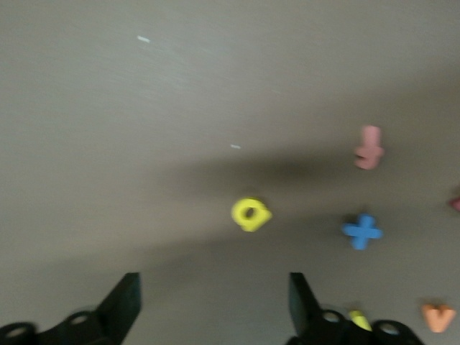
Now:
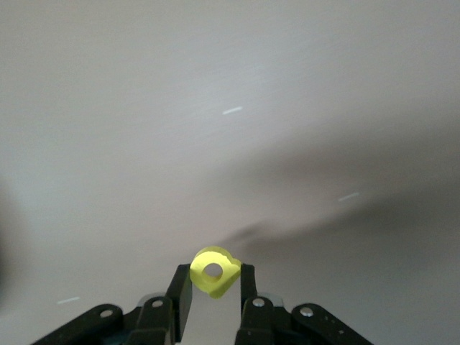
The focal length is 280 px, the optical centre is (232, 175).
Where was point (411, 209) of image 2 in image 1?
[281, 170]
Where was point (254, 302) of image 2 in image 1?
on the gripper
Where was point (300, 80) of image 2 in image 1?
[209, 29]
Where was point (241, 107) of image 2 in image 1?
[150, 41]
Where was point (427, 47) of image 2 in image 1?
[317, 31]
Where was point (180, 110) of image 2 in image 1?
[87, 27]
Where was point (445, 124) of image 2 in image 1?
[319, 102]
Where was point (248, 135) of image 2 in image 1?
[152, 70]
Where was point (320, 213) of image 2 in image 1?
[205, 159]
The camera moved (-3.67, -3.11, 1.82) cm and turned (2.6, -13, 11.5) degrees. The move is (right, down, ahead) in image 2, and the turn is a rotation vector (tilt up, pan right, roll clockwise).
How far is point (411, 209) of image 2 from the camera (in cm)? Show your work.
Match in image 1: (281, 170)
Lens distortion: small
Corrected for the turn = (281, 170) rotated by (-2.6, 13, -11.5) degrees = (349, 166)
Shift in x = 349 - 411 = -62 px
Pixels from centre = 349 - 232 = 117 px
Depth = (focal length * move right - pixels from centre * move ahead) / shift = (280 * (-3.67) - 117 * 1.82) / (-62) = (-1027.6 - 212.94) / (-62) = -1240.54 / (-62) = 20.0 cm
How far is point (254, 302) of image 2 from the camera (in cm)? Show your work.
Match in image 1: it moves with the camera, so can't triangulate
Depth ≈ 11.7 cm
